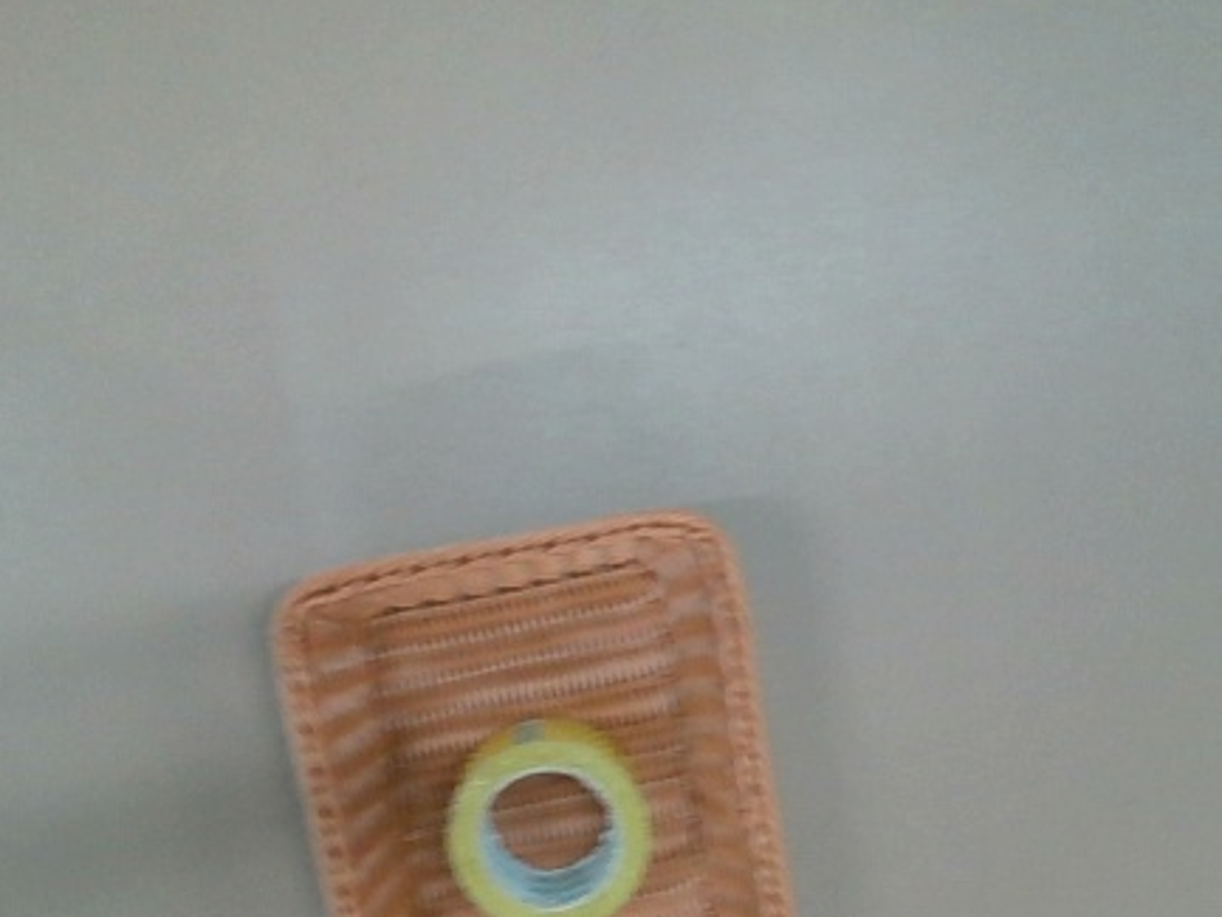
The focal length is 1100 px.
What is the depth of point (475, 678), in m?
0.630
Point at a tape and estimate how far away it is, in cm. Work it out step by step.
Location: (529, 898)
Opposite edges: (455, 875), (637, 784)
Size in pixels = sqrt((637 - 455)^2 + (875 - 784)^2) = 203 px
Real size: about 11.2 cm
Distance = focal length * real size / size in pixels = 1100 * 11.2 / 203 = 60.7 cm
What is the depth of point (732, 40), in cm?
59.7
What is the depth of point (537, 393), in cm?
61.5
